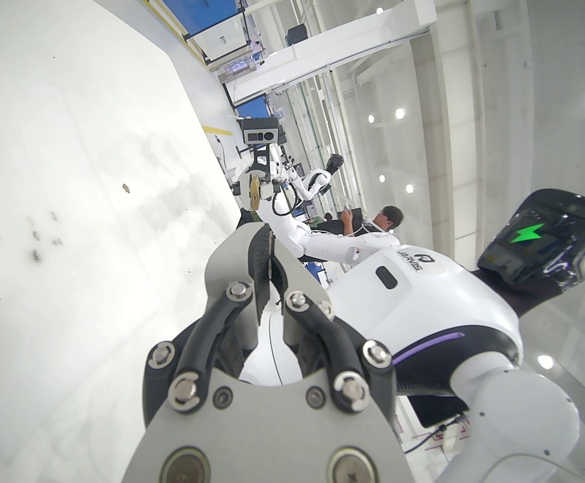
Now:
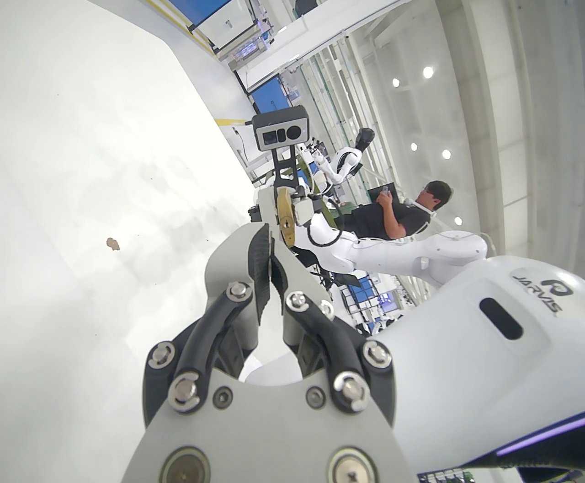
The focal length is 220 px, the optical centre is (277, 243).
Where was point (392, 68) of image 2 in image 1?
[369, 105]
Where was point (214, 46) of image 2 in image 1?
[206, 57]
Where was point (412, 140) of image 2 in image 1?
[381, 172]
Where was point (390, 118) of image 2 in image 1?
[363, 149]
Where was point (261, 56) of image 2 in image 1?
[250, 74]
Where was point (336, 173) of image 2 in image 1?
[307, 190]
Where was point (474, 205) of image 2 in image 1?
[429, 235]
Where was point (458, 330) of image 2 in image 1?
[360, 288]
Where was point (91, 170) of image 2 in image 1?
[111, 137]
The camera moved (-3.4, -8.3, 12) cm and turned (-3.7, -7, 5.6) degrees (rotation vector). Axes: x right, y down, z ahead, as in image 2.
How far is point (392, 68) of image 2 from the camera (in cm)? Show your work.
In image 1: (369, 105)
Lens distortion: too large to triangulate
Depth by eye: about 409.8 cm
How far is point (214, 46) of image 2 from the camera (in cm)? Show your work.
In image 1: (206, 57)
Lens distortion: too large to triangulate
Depth by eye: about 396.8 cm
